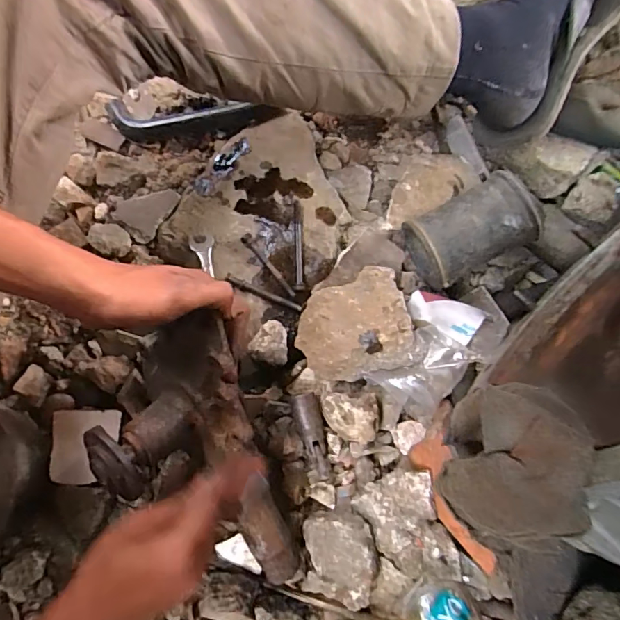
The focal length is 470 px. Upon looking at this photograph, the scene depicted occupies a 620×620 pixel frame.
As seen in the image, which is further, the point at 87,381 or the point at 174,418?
the point at 87,381

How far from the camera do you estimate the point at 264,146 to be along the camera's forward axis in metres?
0.545

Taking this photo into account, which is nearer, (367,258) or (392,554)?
(392,554)

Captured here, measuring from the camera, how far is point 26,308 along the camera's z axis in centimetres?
52.0

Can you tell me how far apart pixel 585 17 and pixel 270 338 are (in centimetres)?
43.9

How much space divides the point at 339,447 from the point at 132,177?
1.264ft

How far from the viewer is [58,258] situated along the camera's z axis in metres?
0.312

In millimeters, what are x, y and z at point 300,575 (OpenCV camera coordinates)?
(-9, 246, 434)

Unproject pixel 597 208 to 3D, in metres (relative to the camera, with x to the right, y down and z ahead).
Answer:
(0.293, -0.103, 0.479)

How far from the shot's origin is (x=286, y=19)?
0.388 m

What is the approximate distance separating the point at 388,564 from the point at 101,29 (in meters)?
0.499

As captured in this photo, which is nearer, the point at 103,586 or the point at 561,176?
the point at 103,586

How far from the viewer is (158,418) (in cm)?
38.8

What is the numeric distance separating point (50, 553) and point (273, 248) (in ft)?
1.226

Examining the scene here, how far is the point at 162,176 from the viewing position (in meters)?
0.559

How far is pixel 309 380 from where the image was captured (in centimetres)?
49.5

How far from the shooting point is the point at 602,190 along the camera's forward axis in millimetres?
490

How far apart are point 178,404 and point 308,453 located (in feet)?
0.473

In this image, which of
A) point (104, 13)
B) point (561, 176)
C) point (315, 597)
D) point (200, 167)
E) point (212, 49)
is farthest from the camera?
point (200, 167)

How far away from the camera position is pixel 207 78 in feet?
1.347

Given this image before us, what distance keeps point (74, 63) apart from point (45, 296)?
0.577 feet

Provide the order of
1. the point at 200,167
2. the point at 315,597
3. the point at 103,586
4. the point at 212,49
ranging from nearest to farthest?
1. the point at 103,586
2. the point at 212,49
3. the point at 315,597
4. the point at 200,167

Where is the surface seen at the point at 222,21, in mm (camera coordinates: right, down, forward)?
(-71, -234, 382)
